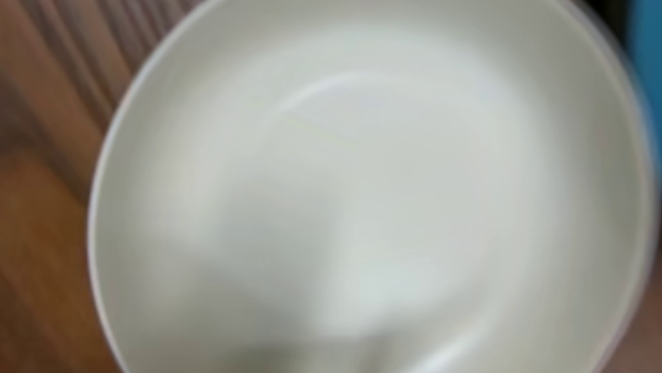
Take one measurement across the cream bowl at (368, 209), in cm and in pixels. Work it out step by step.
Real span: about 20.3 cm
Edges: (90, 227), (655, 227)
Span in pixels = 655 - 90 = 565 px
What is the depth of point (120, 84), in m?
0.215
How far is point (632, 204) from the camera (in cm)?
22.3
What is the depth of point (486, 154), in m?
0.255
